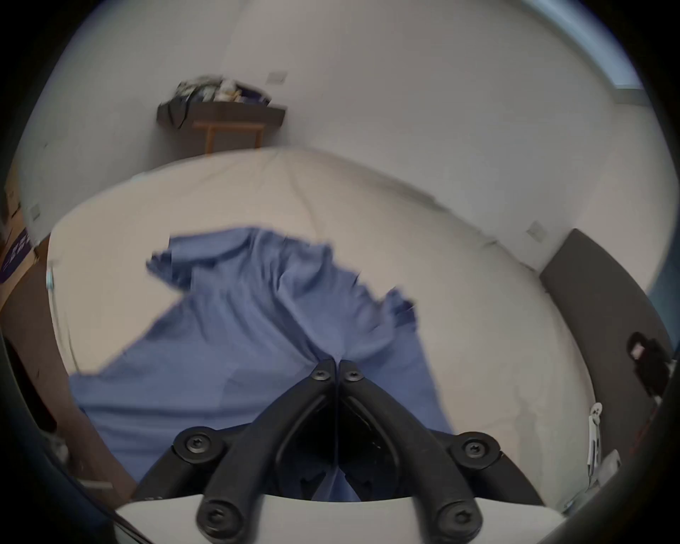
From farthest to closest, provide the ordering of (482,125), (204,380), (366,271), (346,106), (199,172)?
(346,106)
(482,125)
(199,172)
(366,271)
(204,380)

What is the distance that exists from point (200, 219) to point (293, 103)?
1.383 metres

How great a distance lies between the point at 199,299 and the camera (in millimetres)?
210

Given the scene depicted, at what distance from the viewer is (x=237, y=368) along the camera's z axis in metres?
0.174

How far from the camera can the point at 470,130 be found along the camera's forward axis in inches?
33.13

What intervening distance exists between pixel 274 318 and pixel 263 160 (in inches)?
30.09

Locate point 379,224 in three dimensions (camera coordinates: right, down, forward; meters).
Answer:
(0.116, -0.143, 0.574)

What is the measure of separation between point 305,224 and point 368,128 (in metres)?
1.073

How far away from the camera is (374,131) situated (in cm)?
107.1

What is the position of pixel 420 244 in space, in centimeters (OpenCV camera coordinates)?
(24.3, -8.6, 57.6)

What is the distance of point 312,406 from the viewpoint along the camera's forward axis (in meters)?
0.067

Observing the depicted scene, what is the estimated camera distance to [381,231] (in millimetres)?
539

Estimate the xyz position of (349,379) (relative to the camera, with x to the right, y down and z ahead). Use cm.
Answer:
(0.4, 4.9, 8.4)

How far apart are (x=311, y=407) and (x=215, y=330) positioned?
18.2cm

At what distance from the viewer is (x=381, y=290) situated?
35.2cm

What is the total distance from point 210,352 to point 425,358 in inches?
11.07

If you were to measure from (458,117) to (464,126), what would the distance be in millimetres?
65

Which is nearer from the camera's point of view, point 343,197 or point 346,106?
point 343,197

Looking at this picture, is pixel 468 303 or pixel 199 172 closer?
pixel 468 303

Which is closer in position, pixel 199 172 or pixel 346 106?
pixel 199 172

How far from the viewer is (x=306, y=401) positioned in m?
0.069

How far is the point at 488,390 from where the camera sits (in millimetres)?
249

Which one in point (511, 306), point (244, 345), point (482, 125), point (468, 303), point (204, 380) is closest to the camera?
point (204, 380)
